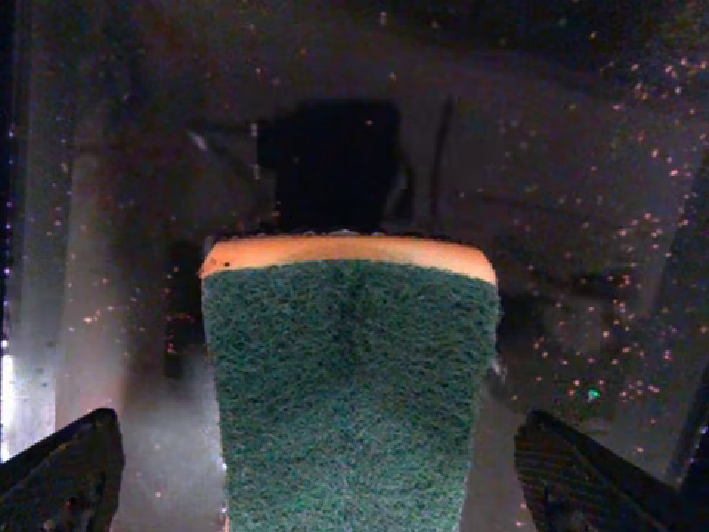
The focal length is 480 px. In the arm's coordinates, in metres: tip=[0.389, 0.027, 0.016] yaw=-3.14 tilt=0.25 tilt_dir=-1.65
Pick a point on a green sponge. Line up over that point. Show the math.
Green sponge: at (353, 371)
Where the gripper would land: (314, 436)
Error right in the image ≈ 0.008 m
Error up in the image ≈ 0.015 m
Image right, in the arm's axes = (cos(yaw), sin(yaw)) = (cos(-3.14), sin(-3.14)) = (-1.000, -0.002)
Image up, in the arm's axes = (-sin(yaw), cos(yaw)) = (0.002, -1.000)
Move = error right × image right + error up × image up = 0.008 × (-1.000, -0.002) + 0.015 × (0.002, -1.000) = (-0.008, -0.015) m
Target = tip + move = (0.389, 0.027) + (-0.008, -0.015) = (0.381, 0.012) m
Length of the move = √((-0.008)² + (-0.015)²) = 0.017 m
Lined up before the move (within 0.02 m)? 0.017 < 0.02, so yes
